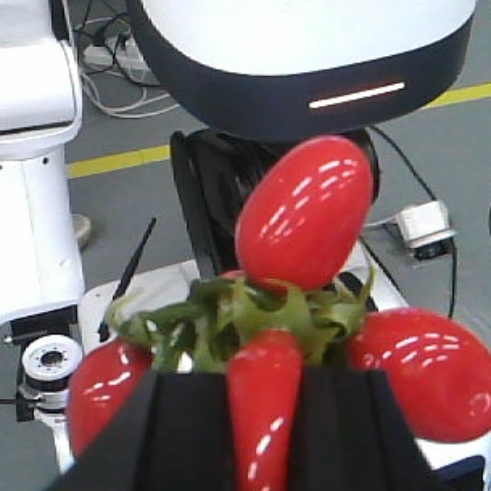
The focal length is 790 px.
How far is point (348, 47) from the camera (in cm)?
56.5
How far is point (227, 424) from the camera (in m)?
0.112
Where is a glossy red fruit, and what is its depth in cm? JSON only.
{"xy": [441, 372], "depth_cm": 14.6}
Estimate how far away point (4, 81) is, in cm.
58.3
